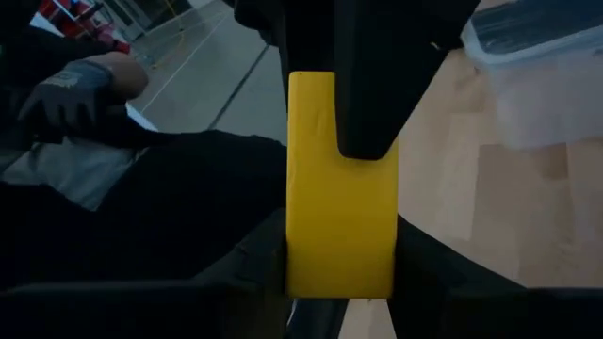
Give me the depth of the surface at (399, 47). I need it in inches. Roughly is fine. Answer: Estimated at 3 in.
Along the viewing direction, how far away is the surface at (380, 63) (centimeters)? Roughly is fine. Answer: Estimated at 8 cm.
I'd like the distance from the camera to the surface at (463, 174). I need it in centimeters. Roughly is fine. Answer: 38 cm from the camera.
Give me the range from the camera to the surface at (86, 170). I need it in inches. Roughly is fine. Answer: It's 22 in away.
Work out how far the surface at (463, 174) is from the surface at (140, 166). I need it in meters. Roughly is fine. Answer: Looks like 0.60 m.
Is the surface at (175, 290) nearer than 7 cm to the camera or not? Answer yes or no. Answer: yes
